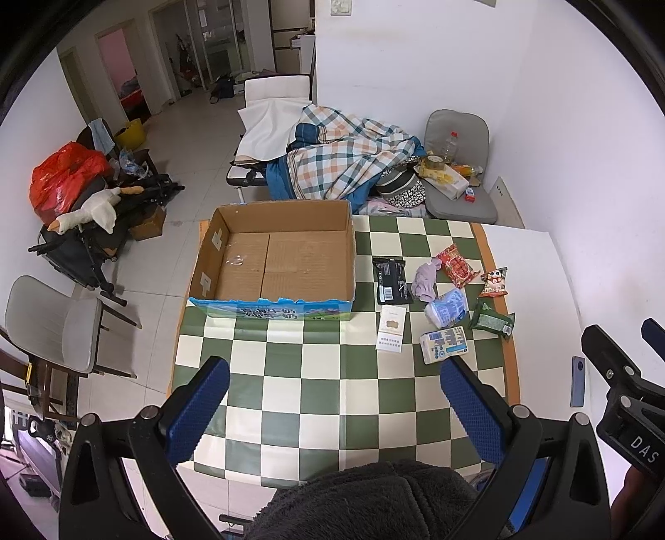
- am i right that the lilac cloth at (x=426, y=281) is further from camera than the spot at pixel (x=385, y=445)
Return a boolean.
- true
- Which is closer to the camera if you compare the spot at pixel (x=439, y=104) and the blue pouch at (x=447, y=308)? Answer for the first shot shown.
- the blue pouch at (x=447, y=308)
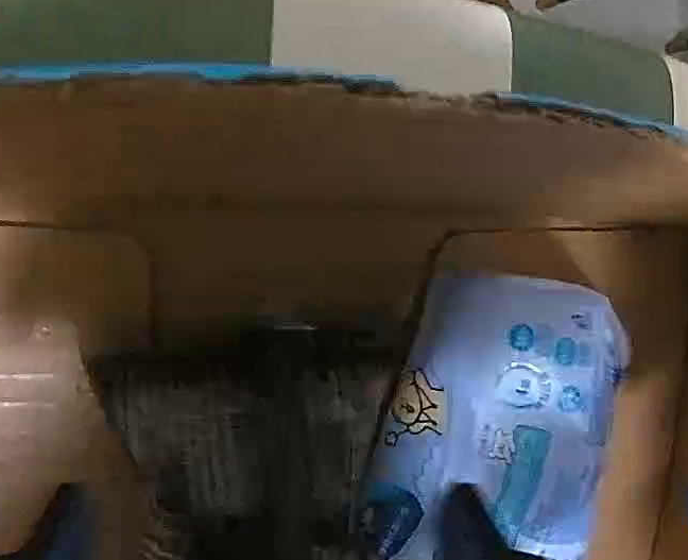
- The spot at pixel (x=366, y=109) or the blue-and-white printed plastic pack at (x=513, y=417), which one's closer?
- the spot at pixel (x=366, y=109)
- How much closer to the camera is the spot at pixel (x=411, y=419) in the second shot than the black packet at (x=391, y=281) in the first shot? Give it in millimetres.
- 426 millimetres
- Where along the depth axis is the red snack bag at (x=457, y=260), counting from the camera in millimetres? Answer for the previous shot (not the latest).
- around 609 millimetres
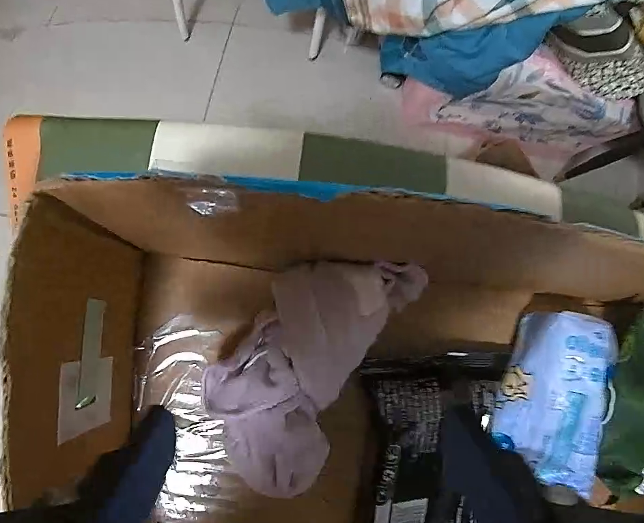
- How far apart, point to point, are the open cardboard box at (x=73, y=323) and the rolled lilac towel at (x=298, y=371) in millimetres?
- around 86 millimetres
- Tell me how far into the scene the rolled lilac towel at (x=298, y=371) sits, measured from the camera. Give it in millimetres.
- around 156 millimetres
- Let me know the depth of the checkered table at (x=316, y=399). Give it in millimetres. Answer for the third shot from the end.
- around 493 millimetres
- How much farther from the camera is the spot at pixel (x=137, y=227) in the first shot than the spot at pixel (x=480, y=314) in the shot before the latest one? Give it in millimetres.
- 1347 millimetres
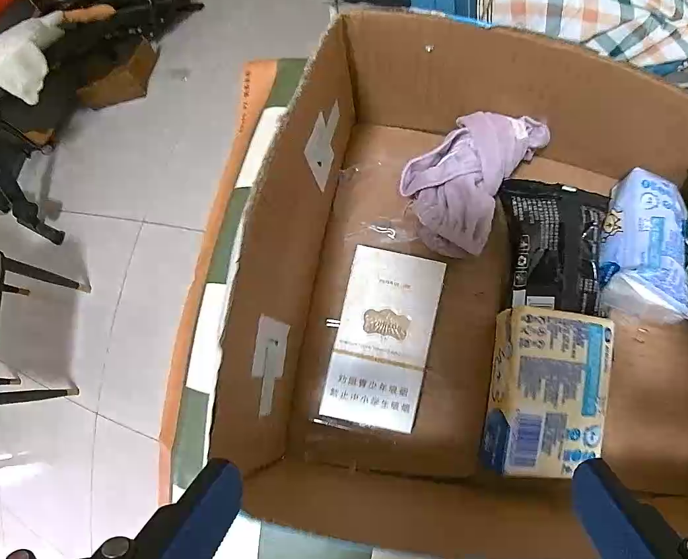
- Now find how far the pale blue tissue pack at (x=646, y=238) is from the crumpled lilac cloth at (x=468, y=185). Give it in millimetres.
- around 129 millimetres
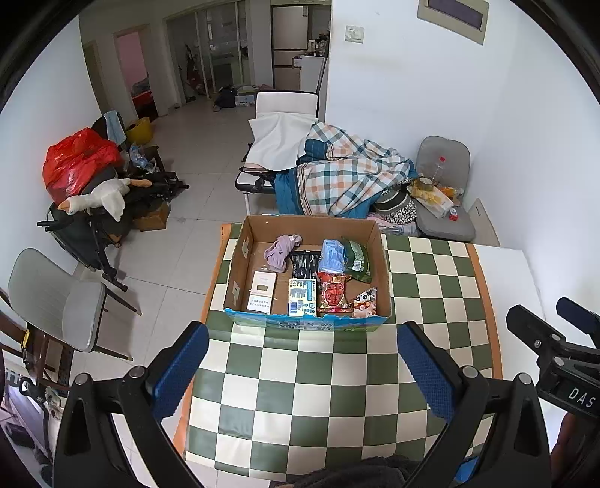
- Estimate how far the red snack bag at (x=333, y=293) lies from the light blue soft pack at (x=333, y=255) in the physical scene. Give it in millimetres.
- around 99 millimetres
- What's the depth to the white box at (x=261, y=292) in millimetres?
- around 559 millimetres
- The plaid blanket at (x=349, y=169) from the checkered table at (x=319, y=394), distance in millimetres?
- around 1040 millimetres
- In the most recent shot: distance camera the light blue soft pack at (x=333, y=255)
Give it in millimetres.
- around 586 millimetres
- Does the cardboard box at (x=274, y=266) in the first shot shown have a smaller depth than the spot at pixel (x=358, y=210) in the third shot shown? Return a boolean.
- false
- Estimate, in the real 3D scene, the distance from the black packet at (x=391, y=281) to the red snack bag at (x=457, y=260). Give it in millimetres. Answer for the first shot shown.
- around 193 millimetres
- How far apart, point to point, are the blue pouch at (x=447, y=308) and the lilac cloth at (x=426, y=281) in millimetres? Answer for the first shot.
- around 81 millimetres
